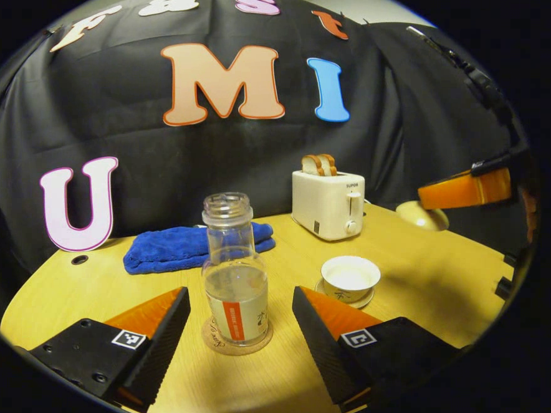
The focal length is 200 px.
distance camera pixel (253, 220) around 61.9 centimeters
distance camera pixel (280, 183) around 63.6 centimeters
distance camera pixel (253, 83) around 46.8 centimeters
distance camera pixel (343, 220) around 43.5 centimeters
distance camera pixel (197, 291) around 27.9 centimeters
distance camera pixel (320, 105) around 58.0 centimeters
